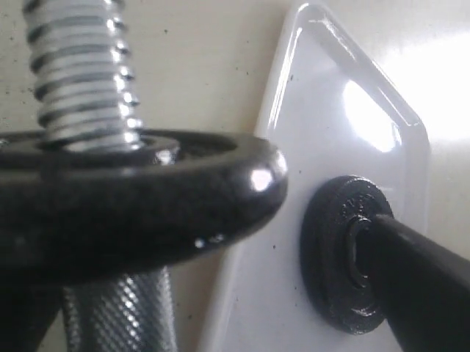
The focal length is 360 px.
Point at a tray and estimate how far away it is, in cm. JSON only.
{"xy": [308, 110], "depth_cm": 22.9}
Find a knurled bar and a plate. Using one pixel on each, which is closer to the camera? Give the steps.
Knurled bar: pixel (121, 316), depth ≈ 8.0 cm
Plate: pixel (334, 272), depth ≈ 19.9 cm
Comparison: 8.0 < 19.9
Closer: knurled bar
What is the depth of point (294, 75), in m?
0.224
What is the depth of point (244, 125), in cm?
19.2
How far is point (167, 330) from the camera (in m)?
0.087
